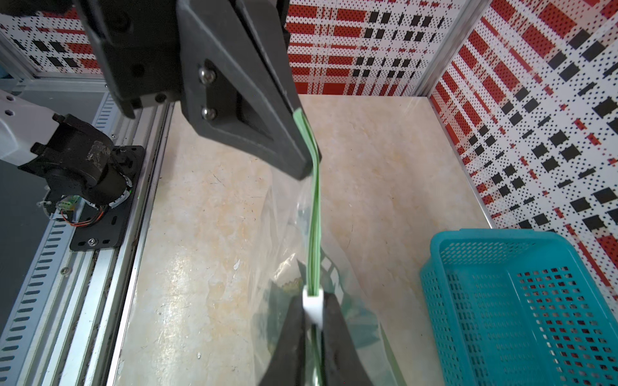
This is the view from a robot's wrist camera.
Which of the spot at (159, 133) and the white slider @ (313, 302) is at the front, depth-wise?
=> The white slider @ (313, 302).
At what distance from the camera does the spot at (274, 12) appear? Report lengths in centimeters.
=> 10.6 centimeters.
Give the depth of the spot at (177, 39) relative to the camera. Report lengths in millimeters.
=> 98 millimeters.
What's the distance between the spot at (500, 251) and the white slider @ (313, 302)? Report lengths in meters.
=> 0.470 meters.
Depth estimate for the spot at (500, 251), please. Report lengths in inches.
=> 15.6 inches.
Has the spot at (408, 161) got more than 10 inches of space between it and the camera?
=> Yes.
